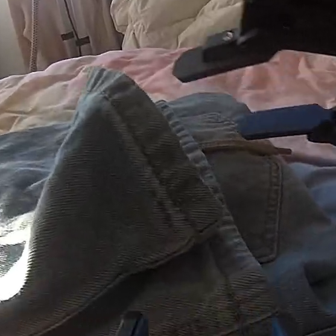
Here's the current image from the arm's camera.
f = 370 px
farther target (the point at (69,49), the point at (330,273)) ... The point at (69,49).
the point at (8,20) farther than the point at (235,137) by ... 113.4 centimetres.
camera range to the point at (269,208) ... 23.5 centimetres.
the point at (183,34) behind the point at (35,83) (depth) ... 43.6 centimetres.
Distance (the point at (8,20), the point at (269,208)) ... 154.6 centimetres.
